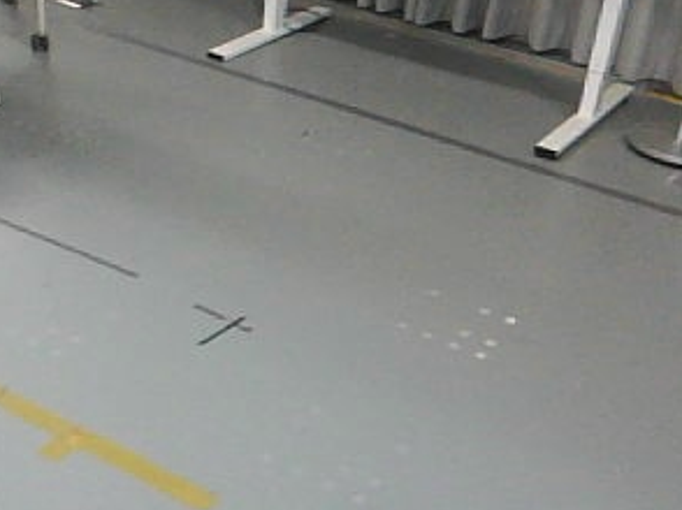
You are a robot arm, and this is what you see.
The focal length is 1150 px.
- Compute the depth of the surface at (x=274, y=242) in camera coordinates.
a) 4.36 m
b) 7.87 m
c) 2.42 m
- c
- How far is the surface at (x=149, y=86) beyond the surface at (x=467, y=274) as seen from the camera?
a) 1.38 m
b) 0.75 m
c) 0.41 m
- b
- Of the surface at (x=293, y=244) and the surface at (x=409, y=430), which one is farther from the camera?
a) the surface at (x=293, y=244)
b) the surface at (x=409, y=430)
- a
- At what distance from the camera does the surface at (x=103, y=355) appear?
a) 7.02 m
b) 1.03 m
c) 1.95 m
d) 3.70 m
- c
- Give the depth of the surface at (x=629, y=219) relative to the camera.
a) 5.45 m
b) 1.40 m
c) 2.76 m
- c
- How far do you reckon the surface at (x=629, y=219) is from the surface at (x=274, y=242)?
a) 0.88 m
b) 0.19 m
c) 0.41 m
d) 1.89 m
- a
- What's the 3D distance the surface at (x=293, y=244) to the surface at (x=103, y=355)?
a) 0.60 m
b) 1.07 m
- a
